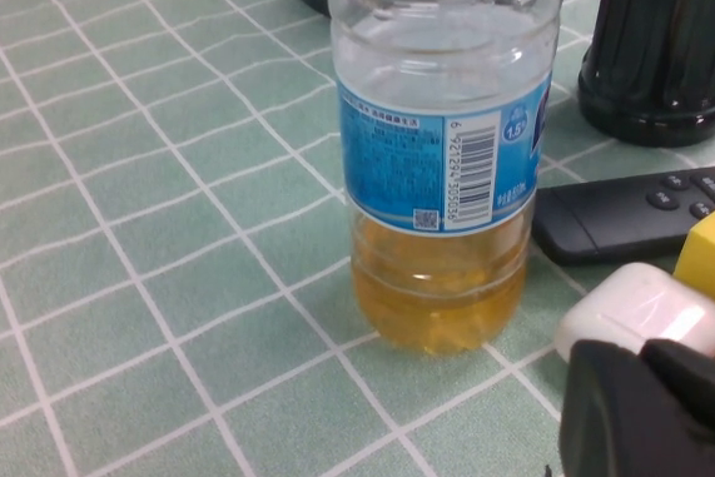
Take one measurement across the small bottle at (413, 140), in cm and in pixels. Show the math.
Physical size ≈ 5.8 cm
Endpoints: (342, 140), (540, 140)
Apparent size = 540 - 342 = 198 px
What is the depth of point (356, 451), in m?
0.245
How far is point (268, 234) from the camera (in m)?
0.327
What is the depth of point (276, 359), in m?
0.276
